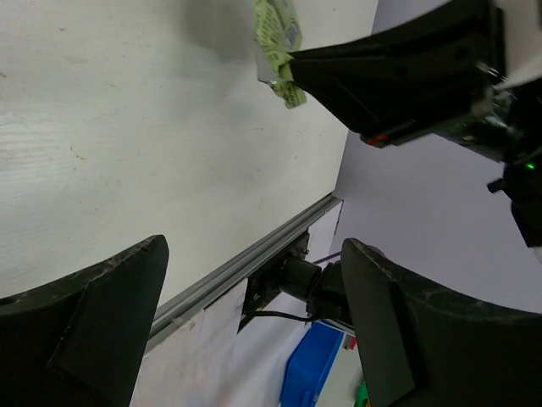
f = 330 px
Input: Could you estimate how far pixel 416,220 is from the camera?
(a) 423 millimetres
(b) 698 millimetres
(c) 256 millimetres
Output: b
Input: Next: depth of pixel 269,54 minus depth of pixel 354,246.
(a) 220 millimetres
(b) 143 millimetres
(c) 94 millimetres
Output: c
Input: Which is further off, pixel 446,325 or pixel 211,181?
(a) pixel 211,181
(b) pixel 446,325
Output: a
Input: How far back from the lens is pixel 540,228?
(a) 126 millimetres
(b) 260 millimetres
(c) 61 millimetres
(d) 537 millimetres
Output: b
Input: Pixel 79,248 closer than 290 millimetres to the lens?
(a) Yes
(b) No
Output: a
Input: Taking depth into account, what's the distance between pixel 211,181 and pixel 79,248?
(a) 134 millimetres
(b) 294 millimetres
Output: a
